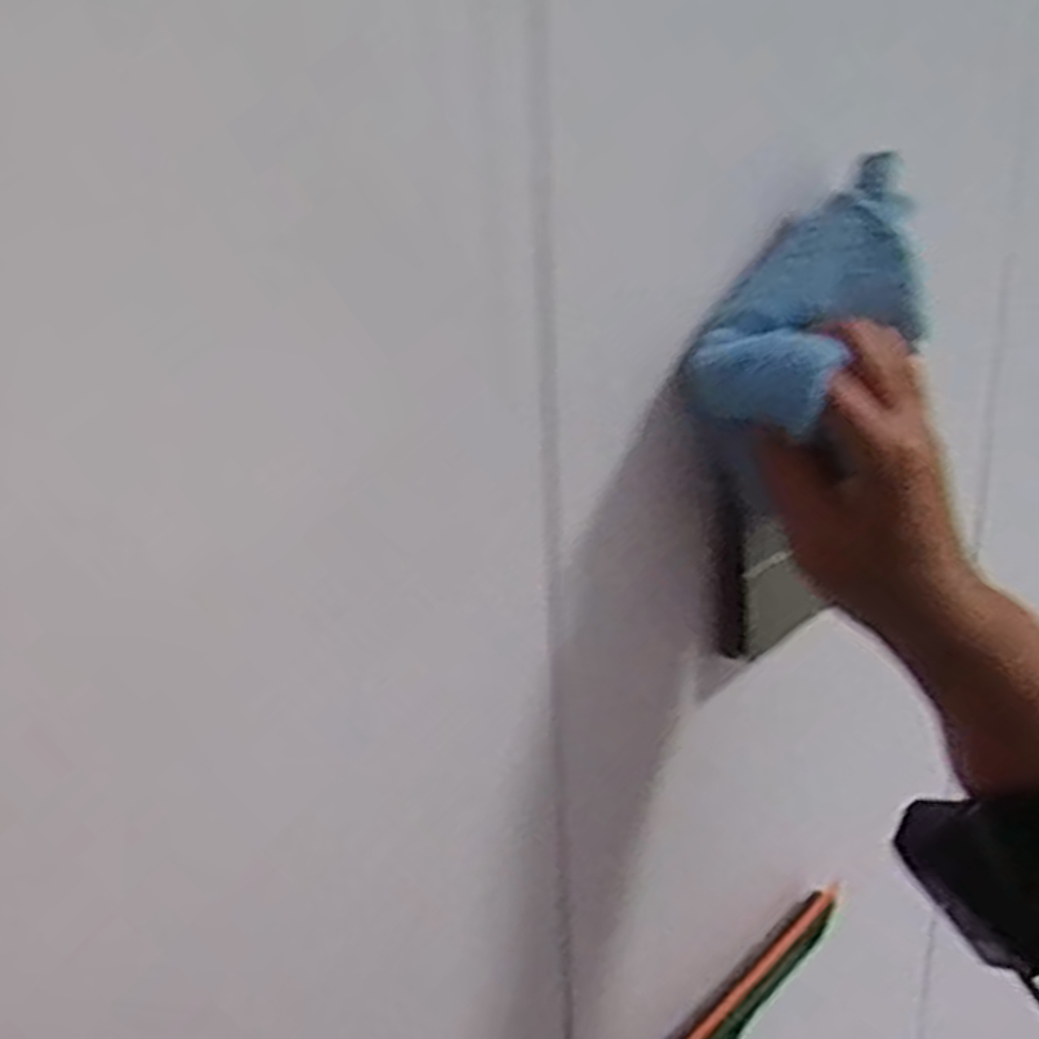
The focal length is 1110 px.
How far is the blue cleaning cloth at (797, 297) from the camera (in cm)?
43.8
